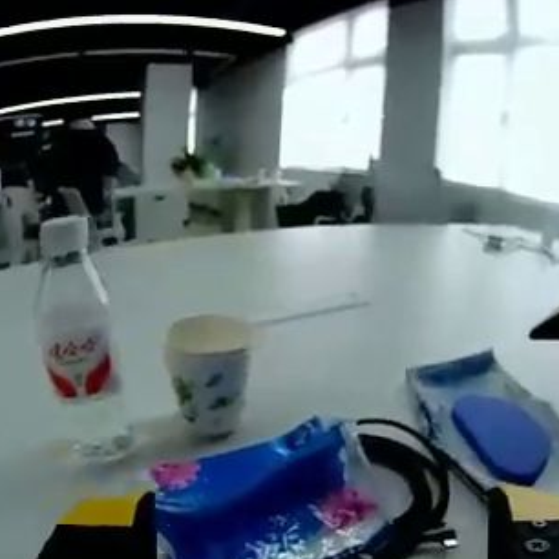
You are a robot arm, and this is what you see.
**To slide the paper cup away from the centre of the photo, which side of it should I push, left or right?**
right

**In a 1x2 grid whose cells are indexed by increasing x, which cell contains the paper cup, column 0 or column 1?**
column 0

